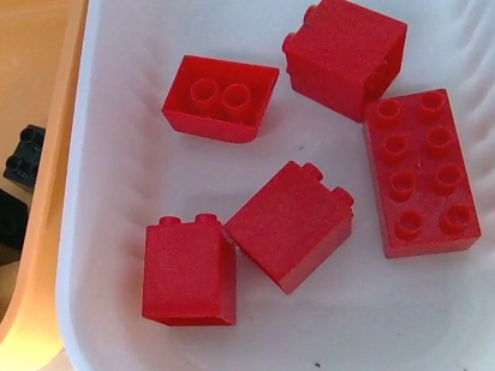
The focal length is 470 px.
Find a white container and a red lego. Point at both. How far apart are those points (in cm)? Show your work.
White container: pixel (458, 336), depth ≈ 18.0 cm
Red lego: pixel (346, 51), depth ≈ 19.3 cm
Difference across the image ≈ 12.1 cm
Depth difference = 19.3 - 18.0 = 1.3 cm
Total distance = sqrt(difference across the image^2 + depth difference^2) = sqrt(12.1^2 + 1.3^2) = 12.2 cm
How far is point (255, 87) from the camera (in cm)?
21.4
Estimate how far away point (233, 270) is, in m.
0.206
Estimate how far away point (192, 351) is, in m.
0.209
